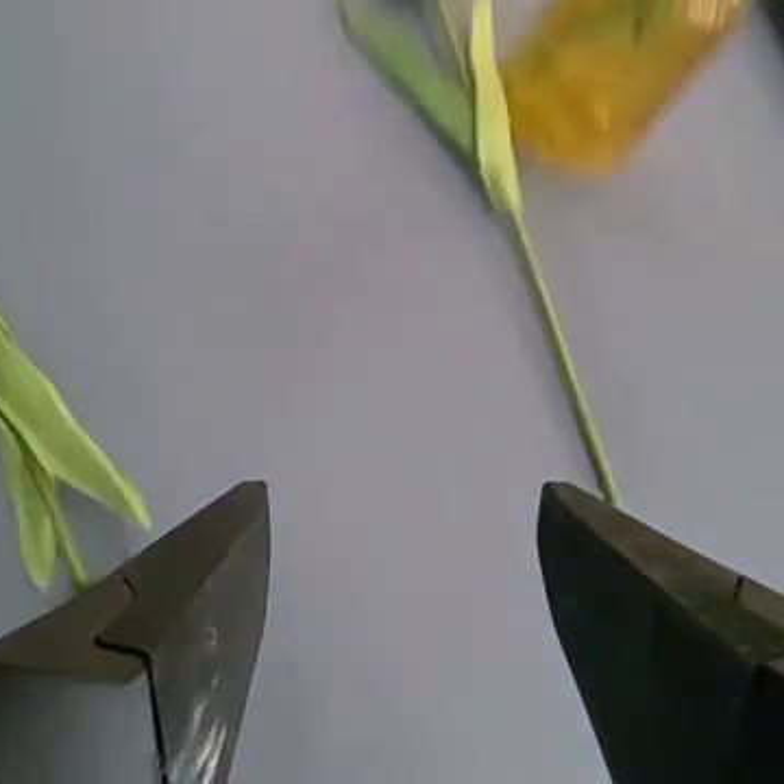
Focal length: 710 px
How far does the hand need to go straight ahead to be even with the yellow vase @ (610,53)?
19.3 cm.
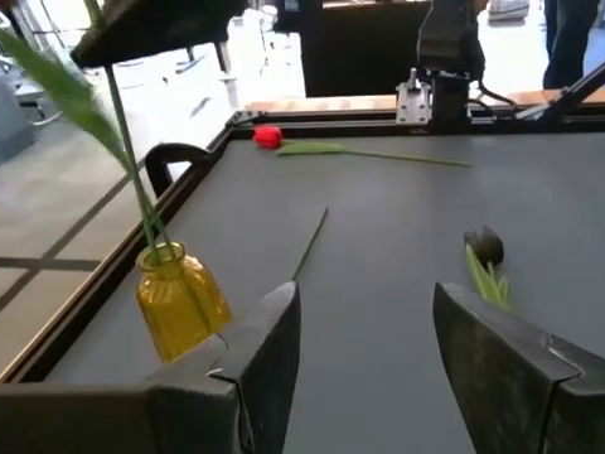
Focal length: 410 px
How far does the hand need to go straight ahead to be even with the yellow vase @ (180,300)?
16.0 cm.
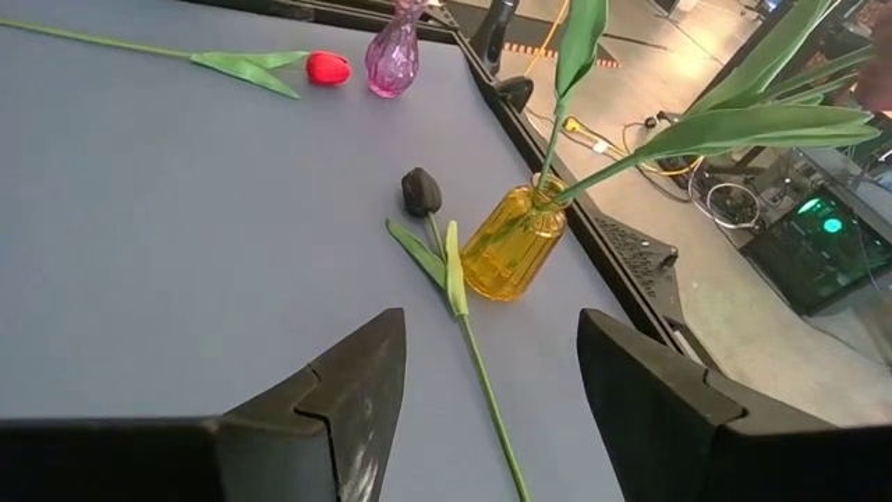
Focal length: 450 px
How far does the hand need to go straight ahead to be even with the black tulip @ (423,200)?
30.5 cm.
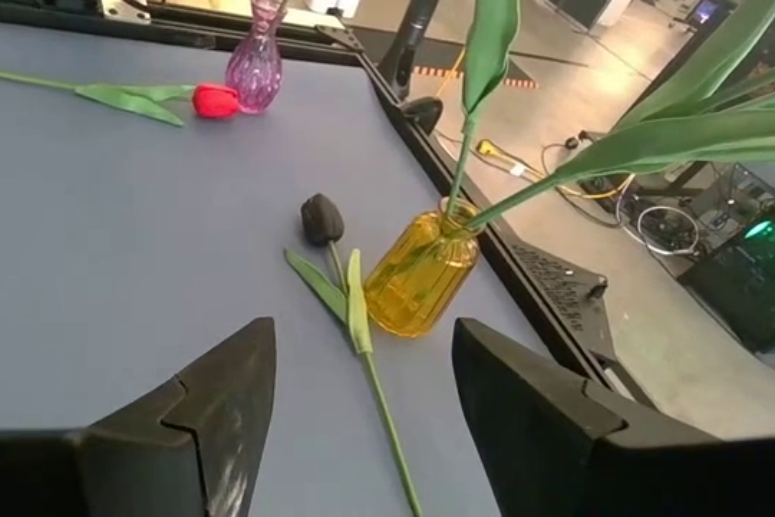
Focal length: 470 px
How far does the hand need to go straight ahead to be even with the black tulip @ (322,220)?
28.9 cm.
